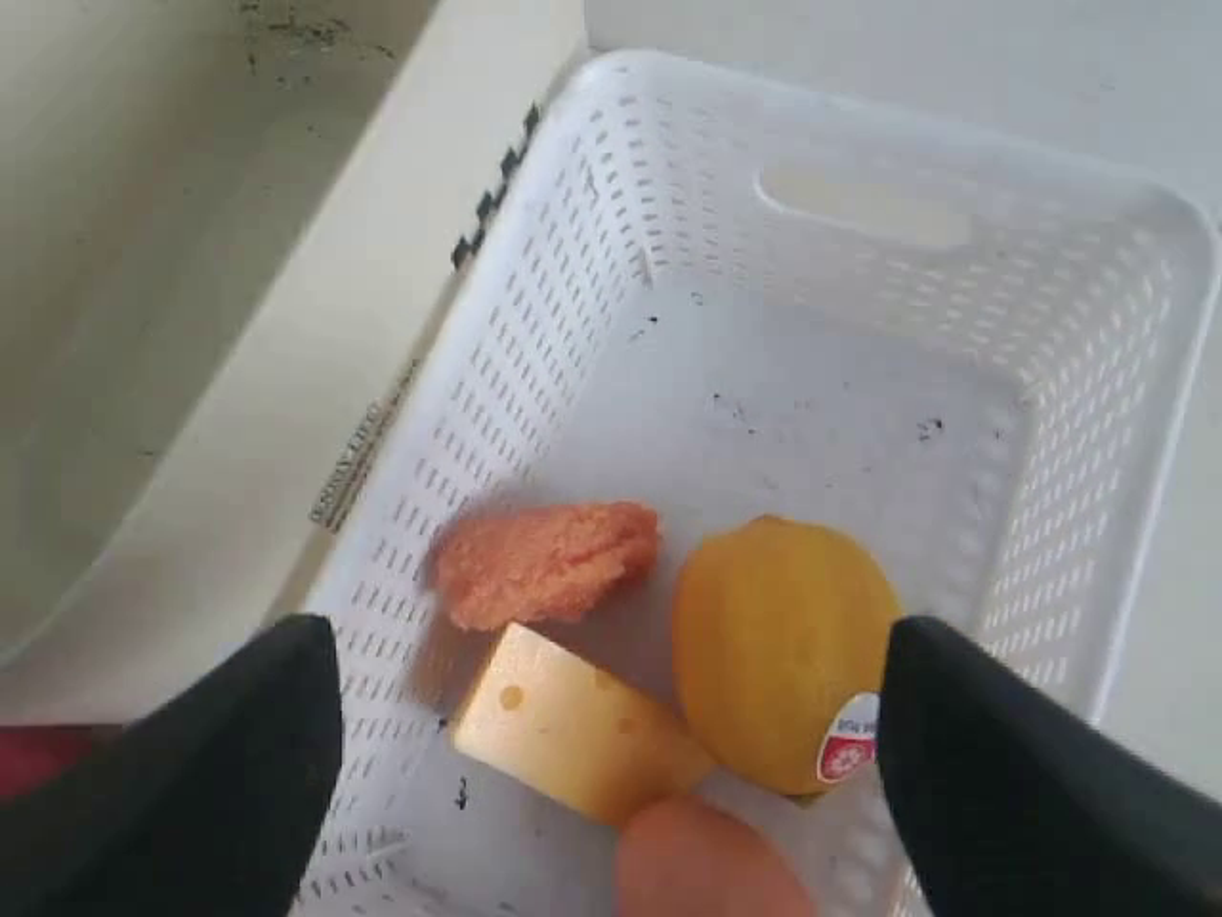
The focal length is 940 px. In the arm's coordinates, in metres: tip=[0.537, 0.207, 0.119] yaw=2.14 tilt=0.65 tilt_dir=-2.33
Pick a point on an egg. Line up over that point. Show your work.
Egg: pixel (690, 860)
Where the gripper would land: (679, 679)
Offset right in the image ≈ 0.002 m
Offset up in the image ≈ -0.040 m
Image right, in the arm's axes = (cos(yaw), sin(yaw)) = (cos(2.14), sin(2.14)) = (-0.539, 0.842)
Image up, in the arm's axes = (-sin(yaw), cos(yaw)) = (-0.842, -0.539)
Move = offset right × image right + offset up × image up = 0.002 × (-0.539, 0.842) + (-0.040) × (-0.842, -0.539) = (0.033, 0.023) m
Goal = tip + move = (0.537, 0.207) + (0.033, 0.023) = (0.570, 0.230) m
Length of the move = √(0.033² + 0.023²) = 0.040 m
Lined up already (within 0.02 m)? 0.040 ≥ 0.02, so no
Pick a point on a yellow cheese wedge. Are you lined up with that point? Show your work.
Yellow cheese wedge: pixel (545, 717)
Where the gripper would land: (679, 679)
Offset right in the image ≈ -0.032 m
Offset up in the image ≈ -0.009 m
Image right, in the arm's axes = (cos(yaw), sin(yaw)) = (cos(2.14), sin(2.14)) = (-0.539, 0.842)
Image up, in the arm's axes = (-sin(yaw), cos(yaw)) = (-0.842, -0.539)
Move = offset right × image right + offset up × image up = -0.032 × (-0.539, 0.842) + (-0.009) × (-0.842, -0.539) = (0.025, -0.022) m
Goal = tip + move = (0.537, 0.207) + (0.025, -0.022) = (0.562, 0.185) m
Length of the move = √(0.025² + (-0.022)²) = 0.033 m
Lined up (within 0.02 m)? 0.033 ≥ 0.02, so no
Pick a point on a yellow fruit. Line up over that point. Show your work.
Yellow fruit: pixel (787, 610)
Where the gripper would land: (679, 679)
Offset right in the image ≈ 0.026 m
Offset up in the image ≈ 0.014 m
Image right, in the arm's axes = (cos(yaw), sin(yaw)) = (cos(2.14), sin(2.14)) = (-0.539, 0.842)
Image up, in the arm's axes = (-sin(yaw), cos(yaw)) = (-0.842, -0.539)
Move = offset right × image right + offset up × image up = 0.026 × (-0.539, 0.842) + 0.014 × (-0.842, -0.539) = (-0.026, 0.014) m
Goal = tip + move = (0.537, 0.207) + (-0.026, 0.014) = (0.511, 0.221) m
Length of the move = √((-0.026)² + 0.014²) = 0.030 m
Lined up already (within 0.02 m)? 0.030 ≥ 0.02, so no
